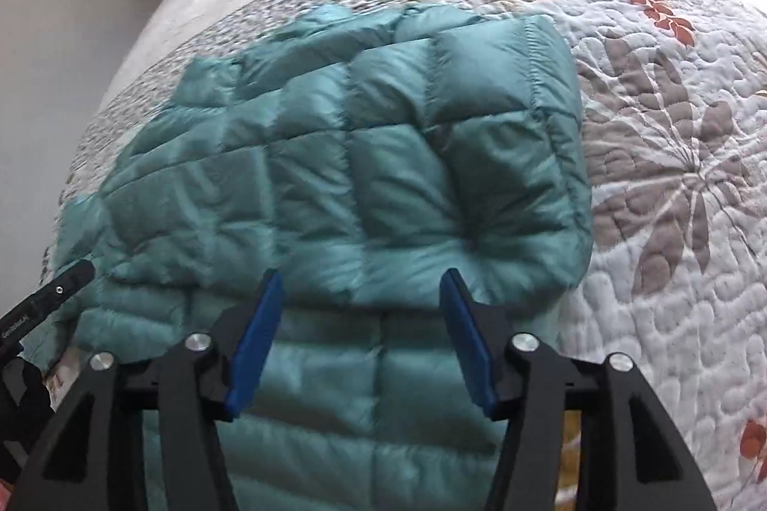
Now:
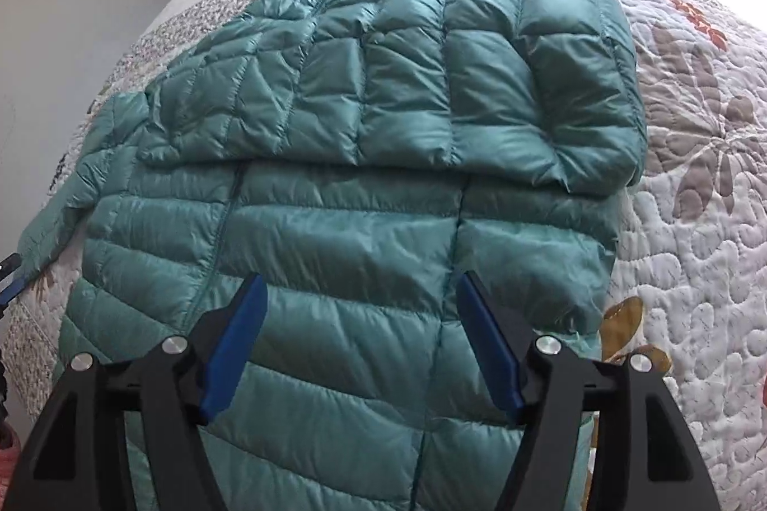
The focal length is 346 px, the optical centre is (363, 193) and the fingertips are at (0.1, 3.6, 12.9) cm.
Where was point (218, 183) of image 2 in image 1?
[174, 305]
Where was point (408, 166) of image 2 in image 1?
[323, 305]
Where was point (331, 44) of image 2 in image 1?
[239, 155]
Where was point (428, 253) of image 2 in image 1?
[352, 390]
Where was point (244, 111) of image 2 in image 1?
[176, 236]
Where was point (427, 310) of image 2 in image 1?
[359, 438]
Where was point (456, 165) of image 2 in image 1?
[366, 306]
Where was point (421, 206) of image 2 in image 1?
[344, 339]
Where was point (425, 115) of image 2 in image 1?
[333, 246]
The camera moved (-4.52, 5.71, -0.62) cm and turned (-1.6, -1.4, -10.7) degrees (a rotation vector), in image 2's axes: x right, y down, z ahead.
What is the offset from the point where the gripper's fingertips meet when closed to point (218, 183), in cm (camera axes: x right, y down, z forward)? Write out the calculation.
Match in image 1: (174, 305)
Lens distortion: too large to triangulate
Depth by eye ≈ 22.8 cm
Right of the camera ≈ -10.2 cm
Down from the camera ≈ -0.7 cm
Offset = (right, down, depth) - fingertips = (-10.2, -0.7, 22.8) - (0.1, 3.6, 12.9) = (-10.3, -4.3, 9.9) cm
Between the fingers? no
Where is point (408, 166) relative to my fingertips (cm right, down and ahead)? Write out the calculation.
Match in image 1: (323, 305)
Lens distortion: small
Corrected for the turn = (323, 305) rotated by (1.6, 1.4, 10.7) degrees = (313, 286)
Shift in y = 286 - 166 = 120 px
Pixels from centre = 286 - 193 = 93 px
Depth = (focal length × move down - pixels from centre × move ahead) / shift = (346 × 5.71 - 93 × (-0.62)) / 120 = (1975.66 - (-57.66)) / 120 = 2033.32 / 120 = 16.9 cm
Right of the camera = (x - centre x) × depth / focal length = (408 - 363) × 16.9 / 346 = 2.2 cm
Down from the camera = (y - centre y) × depth / focal length = (166 - 193) × 16.9 / 346 = -1.3 cm
Offset = (right, down, depth) - fingertips = (2.2, -1.3, 16.9) - (0.1, 3.6, 12.9) = (2.1, -4.9, 4.0) cm
Between the fingers? no
